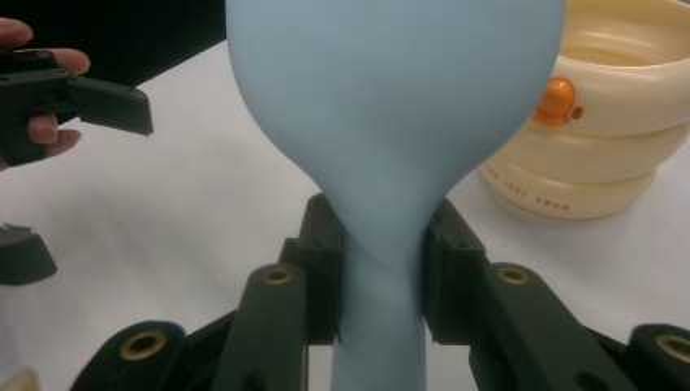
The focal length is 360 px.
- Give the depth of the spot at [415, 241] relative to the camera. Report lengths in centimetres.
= 8.3
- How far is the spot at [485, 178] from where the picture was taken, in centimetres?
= 23.6
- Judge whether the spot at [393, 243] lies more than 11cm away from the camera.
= No.
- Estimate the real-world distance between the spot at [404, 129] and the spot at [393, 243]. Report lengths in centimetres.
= 2.6
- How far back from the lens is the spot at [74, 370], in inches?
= 7.8
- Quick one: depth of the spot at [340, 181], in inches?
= 3.2
